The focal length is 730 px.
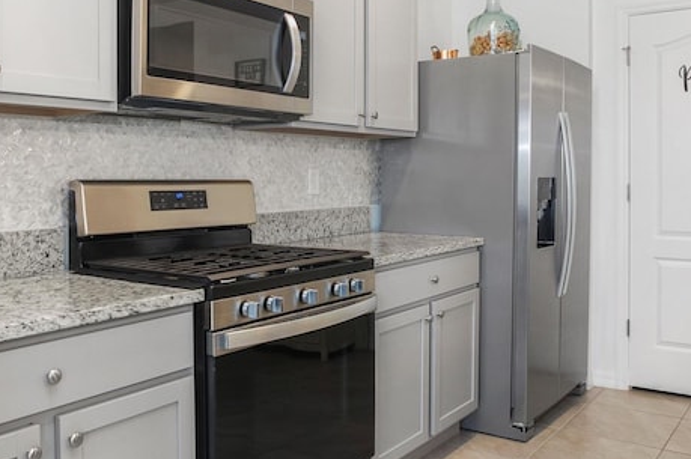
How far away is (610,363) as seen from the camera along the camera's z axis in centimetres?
397

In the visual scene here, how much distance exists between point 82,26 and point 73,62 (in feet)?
0.32

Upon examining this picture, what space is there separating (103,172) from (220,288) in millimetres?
745

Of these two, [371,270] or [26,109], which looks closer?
[26,109]

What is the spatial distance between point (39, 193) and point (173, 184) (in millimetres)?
436

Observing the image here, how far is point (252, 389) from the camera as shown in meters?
1.91

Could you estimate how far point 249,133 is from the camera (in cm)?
290

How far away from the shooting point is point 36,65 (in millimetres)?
1799

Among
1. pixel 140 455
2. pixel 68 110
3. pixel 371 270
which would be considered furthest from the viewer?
pixel 371 270

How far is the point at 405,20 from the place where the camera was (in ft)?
10.7

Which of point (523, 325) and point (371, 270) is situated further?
point (523, 325)

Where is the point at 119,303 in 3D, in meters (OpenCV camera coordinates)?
(-0.49, 0.16, 1.61)

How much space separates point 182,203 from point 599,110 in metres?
2.48

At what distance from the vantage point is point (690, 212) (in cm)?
373

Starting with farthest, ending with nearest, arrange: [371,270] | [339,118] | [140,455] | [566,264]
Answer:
[566,264]
[339,118]
[371,270]
[140,455]

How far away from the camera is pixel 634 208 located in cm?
387

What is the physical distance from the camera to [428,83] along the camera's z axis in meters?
3.41

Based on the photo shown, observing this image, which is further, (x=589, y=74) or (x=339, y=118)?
(x=589, y=74)

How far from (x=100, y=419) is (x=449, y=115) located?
224cm

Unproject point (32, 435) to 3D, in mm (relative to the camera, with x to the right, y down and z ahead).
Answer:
(-616, 406, 1454)

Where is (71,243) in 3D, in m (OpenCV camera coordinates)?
(-0.80, 0.04, 2.16)

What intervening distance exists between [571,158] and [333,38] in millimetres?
1304

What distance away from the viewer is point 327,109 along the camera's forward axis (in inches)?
110
